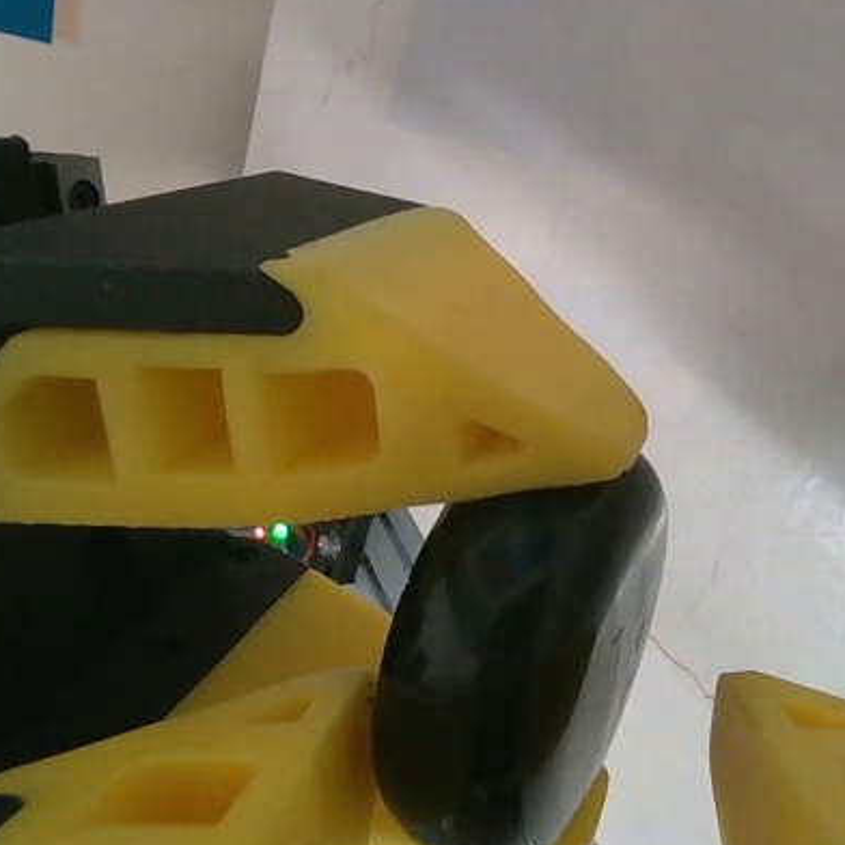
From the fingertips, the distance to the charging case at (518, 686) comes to 2 cm.
